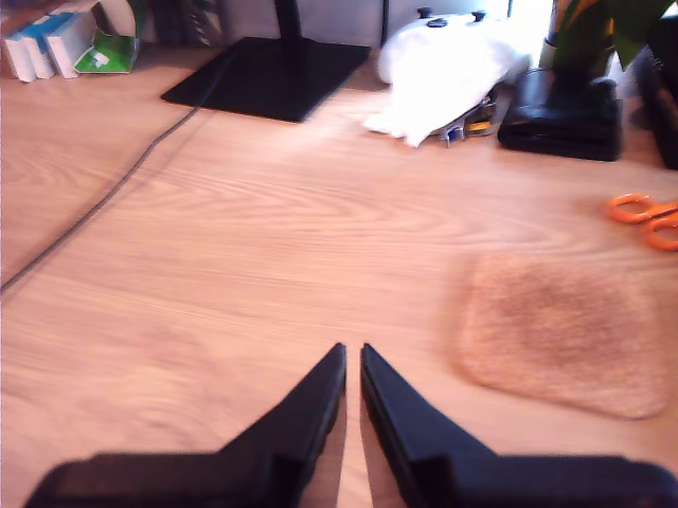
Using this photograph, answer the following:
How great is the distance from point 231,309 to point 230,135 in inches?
8.93

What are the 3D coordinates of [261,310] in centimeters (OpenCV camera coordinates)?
(-5.3, 3.6, 29.9)

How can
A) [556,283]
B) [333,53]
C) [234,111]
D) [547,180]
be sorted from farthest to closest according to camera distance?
[333,53] → [234,111] → [547,180] → [556,283]

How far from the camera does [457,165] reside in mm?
398

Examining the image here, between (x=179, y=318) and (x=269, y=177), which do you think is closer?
(x=179, y=318)

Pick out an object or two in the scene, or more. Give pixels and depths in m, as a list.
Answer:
- cork mat [560, 333]: 0.263 m
- white bag [445, 70]: 0.425 m

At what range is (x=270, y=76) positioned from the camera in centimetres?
54.7

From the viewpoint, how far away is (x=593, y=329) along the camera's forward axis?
26.3 cm

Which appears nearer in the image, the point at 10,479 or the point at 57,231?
the point at 10,479

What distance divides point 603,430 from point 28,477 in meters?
0.276

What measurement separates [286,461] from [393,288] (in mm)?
244

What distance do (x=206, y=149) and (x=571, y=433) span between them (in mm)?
372

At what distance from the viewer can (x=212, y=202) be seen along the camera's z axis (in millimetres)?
388

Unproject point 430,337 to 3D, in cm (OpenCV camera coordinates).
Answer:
(4.8, 4.8, 27.4)

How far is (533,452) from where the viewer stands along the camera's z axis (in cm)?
22.3

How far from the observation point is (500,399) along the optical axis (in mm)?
243

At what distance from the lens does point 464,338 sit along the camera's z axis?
0.266 meters

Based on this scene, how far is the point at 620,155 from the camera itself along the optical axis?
38.8 cm
